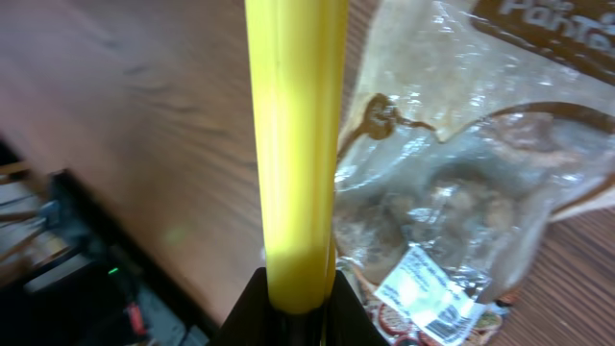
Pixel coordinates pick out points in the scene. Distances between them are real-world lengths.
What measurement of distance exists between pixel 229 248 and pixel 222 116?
4.69 inches

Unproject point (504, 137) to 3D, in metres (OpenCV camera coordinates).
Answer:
(0.084, -0.014, 0.129)

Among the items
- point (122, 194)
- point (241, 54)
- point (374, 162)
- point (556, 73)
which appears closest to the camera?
point (556, 73)

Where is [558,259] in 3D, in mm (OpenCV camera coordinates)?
(128, 45, 155)

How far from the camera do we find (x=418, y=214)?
158 mm

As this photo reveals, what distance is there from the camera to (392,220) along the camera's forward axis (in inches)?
6.48

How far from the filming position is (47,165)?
1.325 ft

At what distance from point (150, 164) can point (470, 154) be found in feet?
0.885

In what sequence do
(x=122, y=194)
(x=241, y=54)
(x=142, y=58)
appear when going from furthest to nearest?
(x=122, y=194)
(x=142, y=58)
(x=241, y=54)

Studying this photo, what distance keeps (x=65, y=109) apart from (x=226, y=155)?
8.99 inches

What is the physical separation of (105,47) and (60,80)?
0.098 metres

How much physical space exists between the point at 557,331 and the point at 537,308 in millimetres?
15

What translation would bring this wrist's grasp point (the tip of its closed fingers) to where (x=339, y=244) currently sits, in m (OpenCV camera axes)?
(0.020, 0.007, 0.084)

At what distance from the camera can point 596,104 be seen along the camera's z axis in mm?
107

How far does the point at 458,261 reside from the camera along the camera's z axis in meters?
0.148

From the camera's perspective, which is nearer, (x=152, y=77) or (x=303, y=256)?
(x=303, y=256)

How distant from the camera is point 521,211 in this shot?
0.439ft

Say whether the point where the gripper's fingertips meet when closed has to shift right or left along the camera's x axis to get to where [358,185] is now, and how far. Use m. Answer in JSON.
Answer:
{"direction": "right", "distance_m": 0.030}

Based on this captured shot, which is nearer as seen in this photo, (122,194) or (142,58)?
(142,58)

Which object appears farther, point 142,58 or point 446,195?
point 142,58

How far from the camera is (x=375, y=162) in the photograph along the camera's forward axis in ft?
0.539

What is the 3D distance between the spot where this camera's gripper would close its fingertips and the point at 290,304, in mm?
19

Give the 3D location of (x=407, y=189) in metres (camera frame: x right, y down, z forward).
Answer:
(0.053, 0.009, 0.160)

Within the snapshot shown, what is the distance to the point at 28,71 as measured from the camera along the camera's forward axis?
35.1cm

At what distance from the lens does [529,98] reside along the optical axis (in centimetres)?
11.8

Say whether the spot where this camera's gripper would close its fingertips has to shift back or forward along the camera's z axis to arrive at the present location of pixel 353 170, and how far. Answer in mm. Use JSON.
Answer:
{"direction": "forward", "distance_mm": 77}

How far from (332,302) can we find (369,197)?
4.03 inches
